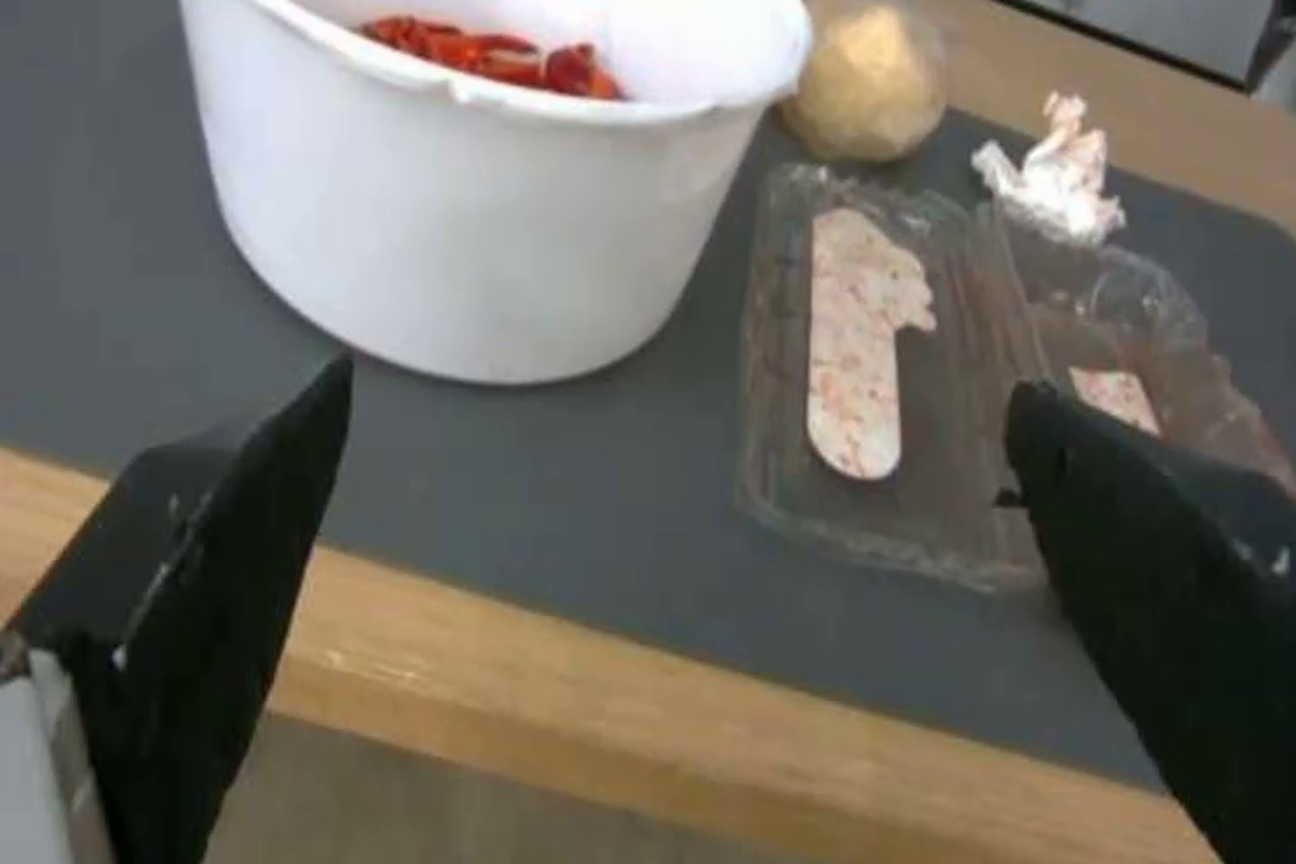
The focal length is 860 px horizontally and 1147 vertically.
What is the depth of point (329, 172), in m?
0.241
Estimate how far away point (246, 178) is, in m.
0.267
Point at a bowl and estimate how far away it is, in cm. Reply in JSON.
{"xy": [453, 150], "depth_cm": 22.8}
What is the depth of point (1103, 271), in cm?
42.8
